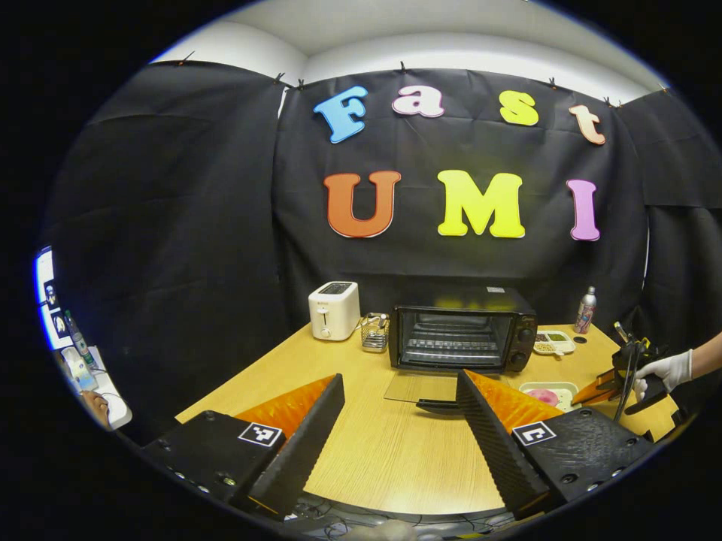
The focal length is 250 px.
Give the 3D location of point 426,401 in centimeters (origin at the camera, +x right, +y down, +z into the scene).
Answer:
(10.4, 26.2, 35.2)

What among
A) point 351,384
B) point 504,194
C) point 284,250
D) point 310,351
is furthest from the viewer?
point 284,250

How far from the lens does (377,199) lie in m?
0.867

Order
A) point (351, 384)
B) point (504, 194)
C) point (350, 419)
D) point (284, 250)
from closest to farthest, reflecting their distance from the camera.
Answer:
point (350, 419)
point (351, 384)
point (504, 194)
point (284, 250)

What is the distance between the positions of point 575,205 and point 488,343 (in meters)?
0.708

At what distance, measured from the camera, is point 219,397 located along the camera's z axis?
0.402m

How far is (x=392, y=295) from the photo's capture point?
35.06 inches

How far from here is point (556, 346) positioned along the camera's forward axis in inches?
18.35

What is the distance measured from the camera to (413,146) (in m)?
0.796

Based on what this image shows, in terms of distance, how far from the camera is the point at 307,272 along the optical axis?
3.277ft

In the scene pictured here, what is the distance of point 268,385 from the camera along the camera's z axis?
0.467 m

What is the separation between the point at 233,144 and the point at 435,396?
3.560 feet

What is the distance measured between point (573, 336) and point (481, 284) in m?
0.400

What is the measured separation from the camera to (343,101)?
0.841 meters

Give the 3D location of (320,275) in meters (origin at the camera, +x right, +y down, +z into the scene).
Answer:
(-0.167, 0.022, 0.966)

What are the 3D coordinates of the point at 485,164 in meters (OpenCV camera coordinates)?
(0.441, -0.456, 0.725)

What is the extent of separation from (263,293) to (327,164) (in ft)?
2.128

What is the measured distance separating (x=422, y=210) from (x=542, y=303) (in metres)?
0.616

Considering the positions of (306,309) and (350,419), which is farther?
(306,309)

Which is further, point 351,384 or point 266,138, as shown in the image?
point 266,138

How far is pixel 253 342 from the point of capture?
877mm

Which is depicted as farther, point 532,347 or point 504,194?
point 504,194

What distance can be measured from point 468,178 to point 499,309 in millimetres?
588
